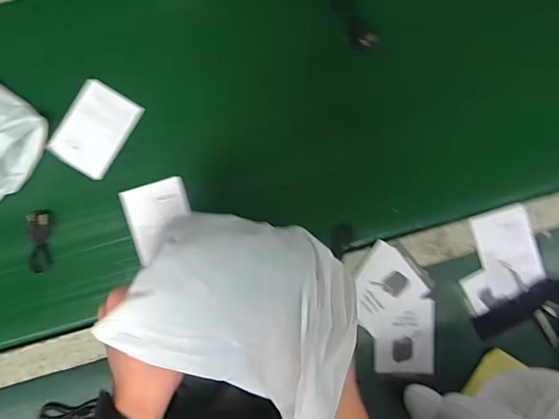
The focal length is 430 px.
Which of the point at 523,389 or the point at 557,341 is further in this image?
the point at 557,341

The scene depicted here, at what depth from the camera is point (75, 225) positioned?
0.498 m

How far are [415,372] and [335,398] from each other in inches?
13.11

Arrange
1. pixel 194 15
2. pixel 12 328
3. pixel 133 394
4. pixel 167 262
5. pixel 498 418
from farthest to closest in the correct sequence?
pixel 194 15 > pixel 12 328 > pixel 498 418 > pixel 133 394 > pixel 167 262

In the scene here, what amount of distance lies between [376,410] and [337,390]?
0.326 meters

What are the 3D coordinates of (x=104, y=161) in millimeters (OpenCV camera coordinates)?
(-211, -56, 502)

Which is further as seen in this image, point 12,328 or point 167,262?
point 12,328

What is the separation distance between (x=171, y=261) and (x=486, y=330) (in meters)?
0.451

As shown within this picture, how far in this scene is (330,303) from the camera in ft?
0.849

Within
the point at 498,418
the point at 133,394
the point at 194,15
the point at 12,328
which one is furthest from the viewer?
the point at 194,15

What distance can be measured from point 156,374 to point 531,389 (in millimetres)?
349

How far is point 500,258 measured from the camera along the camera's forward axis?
0.549 meters

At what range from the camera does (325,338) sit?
247mm

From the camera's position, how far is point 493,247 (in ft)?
1.795

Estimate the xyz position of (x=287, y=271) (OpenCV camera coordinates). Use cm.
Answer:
(0.4, 3.8, 26.1)

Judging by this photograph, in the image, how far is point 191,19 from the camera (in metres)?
0.546

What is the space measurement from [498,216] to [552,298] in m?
0.122

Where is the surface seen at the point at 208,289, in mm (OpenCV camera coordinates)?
(-43, 48, 250)

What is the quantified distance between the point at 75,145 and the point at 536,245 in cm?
57.5

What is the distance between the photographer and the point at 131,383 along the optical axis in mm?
294

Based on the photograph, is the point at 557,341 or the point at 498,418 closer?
the point at 498,418

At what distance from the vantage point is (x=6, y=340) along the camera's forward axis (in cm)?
47.4

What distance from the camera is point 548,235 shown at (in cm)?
56.5
